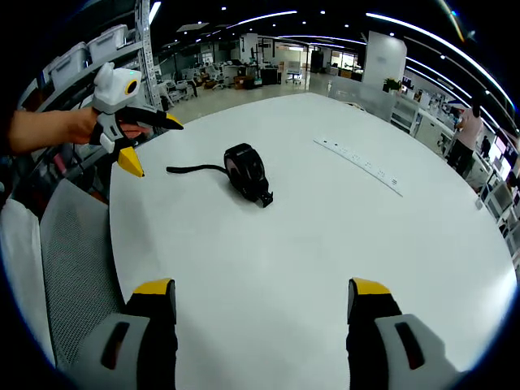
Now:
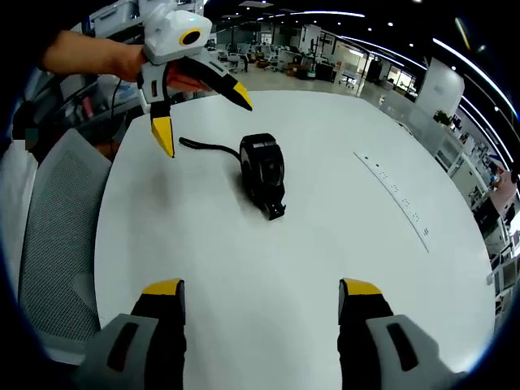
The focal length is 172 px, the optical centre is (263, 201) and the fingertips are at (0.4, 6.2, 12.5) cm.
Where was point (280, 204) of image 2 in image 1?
[268, 192]
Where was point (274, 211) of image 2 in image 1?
[265, 199]
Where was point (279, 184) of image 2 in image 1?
[262, 178]
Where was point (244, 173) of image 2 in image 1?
[232, 179]
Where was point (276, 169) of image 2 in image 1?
[258, 166]
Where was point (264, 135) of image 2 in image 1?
[242, 145]
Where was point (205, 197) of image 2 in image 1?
[206, 206]
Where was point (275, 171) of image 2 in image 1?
[258, 168]
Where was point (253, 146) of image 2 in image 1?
[237, 155]
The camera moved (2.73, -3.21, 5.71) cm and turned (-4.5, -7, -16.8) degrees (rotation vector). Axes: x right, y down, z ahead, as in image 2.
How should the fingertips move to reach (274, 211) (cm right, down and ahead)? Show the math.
Same point in image 1: (265, 199)
Lens distortion: small
With the camera's turn undone = (265, 199) rotated by (4.5, 7, 16.8) degrees = (288, 189)
Shift in y = 189 - 211 = -22 px
Pixels from centre = 189 - 201 = -12 px
Depth = (focal length · move down - pixels from centre · move ahead) / shift = (172 · (-3.21) - (-12) · 5.71) / (-22) = (-552.12 - (-68.52)) / (-22) = -483.6 / (-22) = 22.0 cm
Right of the camera = (x - centre x) · depth / focal length = (274 - 263) · 22.0 / 172 = 1.4 cm
Down from the camera = (y - centre y) · depth / focal length = (211 - 201) · 22.0 / 172 = 1.3 cm
Offset = (right, down, depth) - fingertips = (1.4, 1.3, 22.0) - (0.4, 6.2, 12.5) = (1.0, -4.9, 9.5) cm
Between the fingers? no
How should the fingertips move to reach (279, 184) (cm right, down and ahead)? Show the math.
Same point in image 1: (262, 178)
Lens distortion: small
With the camera's turn undone = (262, 178) rotated by (4.5, 7, 16.8) degrees = (292, 168)
Shift in y = 168 - 184 = -16 px
Pixels from centre = 168 - 201 = -33 px
Depth = (focal length · move down - pixels from centre · move ahead) / shift = (172 · (-3.21) - (-33) · 5.71) / (-16) = (-552.12 - (-188.43)) / (-16) = -363.69 / (-16) = 22.7 cm
Right of the camera = (x - centre x) · depth / focal length = (279 - 263) · 22.7 / 172 = 2.1 cm
Down from the camera = (y - centre y) · depth / focal length = (184 - 201) · 22.7 / 172 = -2.2 cm
Offset = (right, down, depth) - fingertips = (2.1, -2.2, 22.7) - (0.4, 6.2, 12.5) = (1.7, -8.4, 10.2) cm
Between the fingers? no
